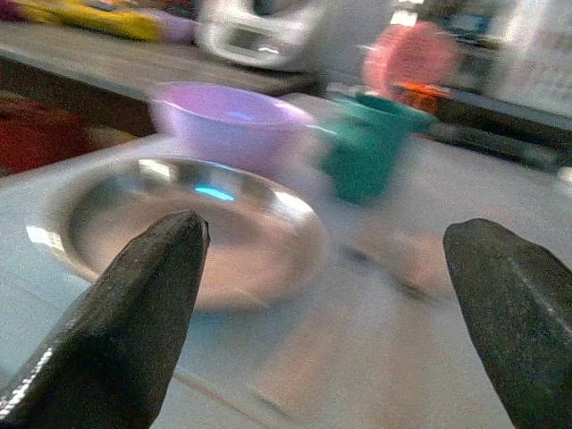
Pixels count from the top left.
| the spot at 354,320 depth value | 0.220 metres |
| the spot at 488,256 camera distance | 0.079 metres |
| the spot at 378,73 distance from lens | 0.727 metres |
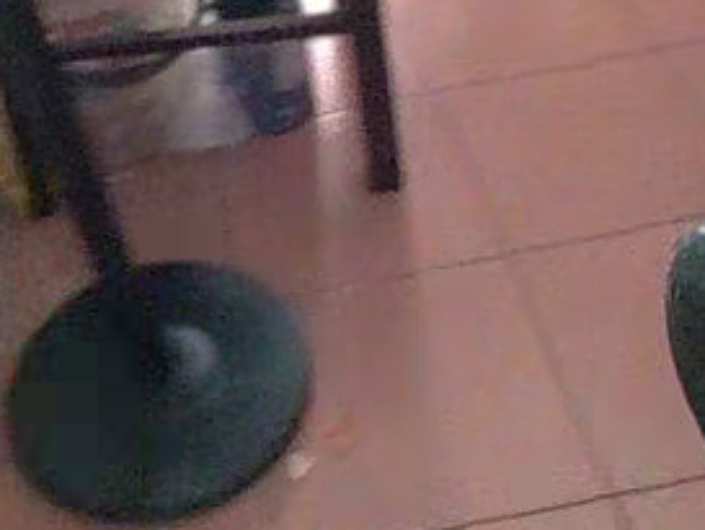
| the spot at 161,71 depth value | 1.114 metres |
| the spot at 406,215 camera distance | 1.135 metres |
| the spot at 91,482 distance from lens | 0.918 metres |
